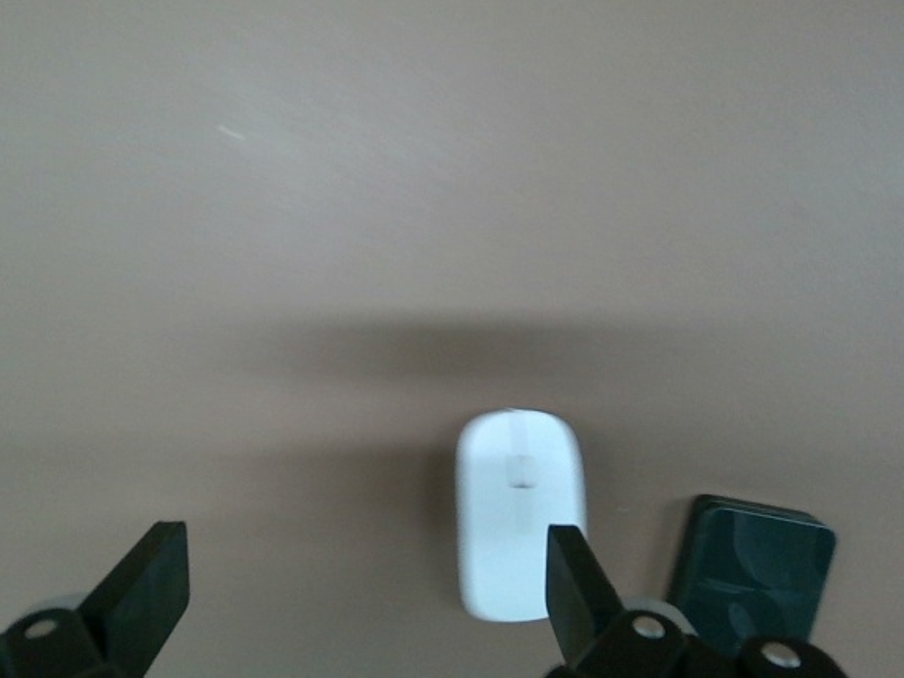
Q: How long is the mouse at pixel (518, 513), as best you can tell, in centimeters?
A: 11.5
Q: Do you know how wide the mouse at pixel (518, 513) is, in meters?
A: 0.069
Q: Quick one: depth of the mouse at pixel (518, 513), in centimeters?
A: 31.2
